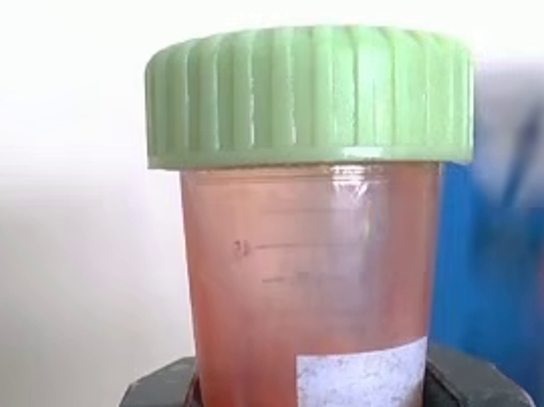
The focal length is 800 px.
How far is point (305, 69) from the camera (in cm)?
6.8
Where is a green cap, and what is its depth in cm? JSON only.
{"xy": [325, 93], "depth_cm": 6.9}
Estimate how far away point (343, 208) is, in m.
0.07
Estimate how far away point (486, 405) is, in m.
0.07
